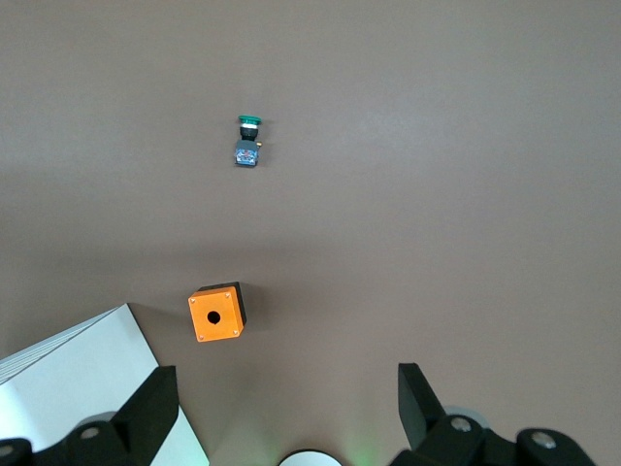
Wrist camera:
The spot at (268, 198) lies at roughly 64.5 centimetres from the camera.
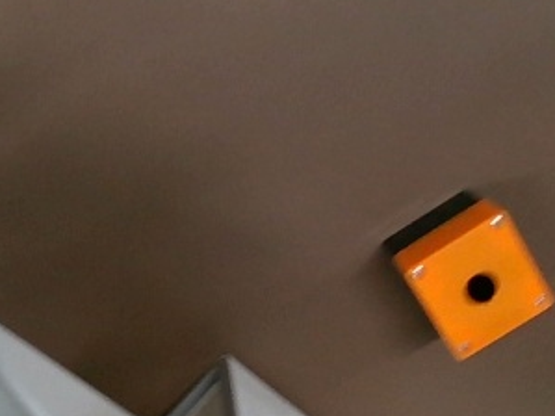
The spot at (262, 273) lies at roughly 51.4 centimetres from the camera.
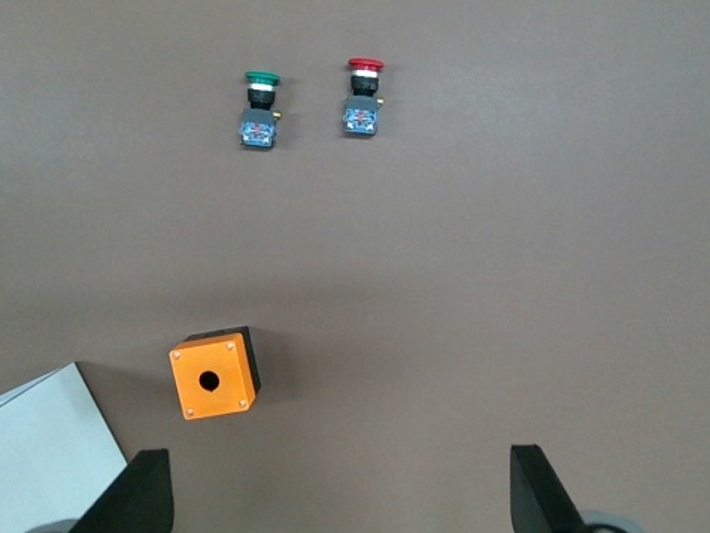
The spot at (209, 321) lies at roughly 67.9 centimetres from the camera.
